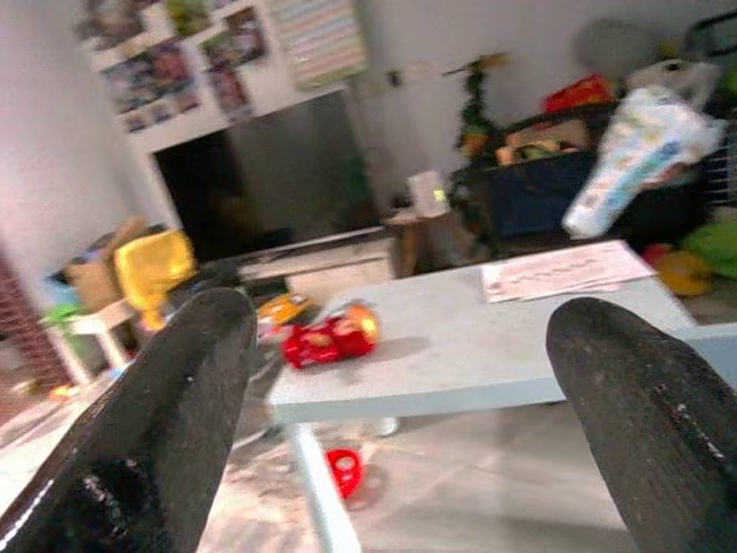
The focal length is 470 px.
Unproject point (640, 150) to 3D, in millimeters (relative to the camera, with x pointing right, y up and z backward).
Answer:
(696, 326, -1197)

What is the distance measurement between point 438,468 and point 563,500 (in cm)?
31.1

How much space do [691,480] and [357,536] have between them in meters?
1.174

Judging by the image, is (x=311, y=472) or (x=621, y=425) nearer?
(x=621, y=425)

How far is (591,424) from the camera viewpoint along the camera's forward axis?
0.087 m

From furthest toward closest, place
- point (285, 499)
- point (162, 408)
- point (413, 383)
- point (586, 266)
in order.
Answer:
point (285, 499) → point (586, 266) → point (413, 383) → point (162, 408)

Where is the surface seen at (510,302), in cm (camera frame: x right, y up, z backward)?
(28.3, -5.2, -94.8)

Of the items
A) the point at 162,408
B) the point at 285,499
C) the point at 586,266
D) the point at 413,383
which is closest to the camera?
the point at 162,408

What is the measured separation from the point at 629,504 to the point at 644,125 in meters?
1.395

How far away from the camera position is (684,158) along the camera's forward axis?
46.43 inches

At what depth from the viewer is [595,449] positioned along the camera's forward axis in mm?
87

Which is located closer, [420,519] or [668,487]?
[668,487]

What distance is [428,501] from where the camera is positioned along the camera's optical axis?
1.114 metres

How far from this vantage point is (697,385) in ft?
0.215

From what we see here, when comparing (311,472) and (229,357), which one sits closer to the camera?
(229,357)

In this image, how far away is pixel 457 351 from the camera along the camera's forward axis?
33.12 inches

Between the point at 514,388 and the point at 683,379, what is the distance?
0.693m

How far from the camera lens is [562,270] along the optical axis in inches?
39.56

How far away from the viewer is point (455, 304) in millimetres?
1002

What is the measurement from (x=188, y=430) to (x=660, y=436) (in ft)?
0.223

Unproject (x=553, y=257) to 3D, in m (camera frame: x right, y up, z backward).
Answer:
(0.421, 0.044, -1.078)

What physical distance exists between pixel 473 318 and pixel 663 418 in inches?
34.68

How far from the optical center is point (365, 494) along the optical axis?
1.188 meters
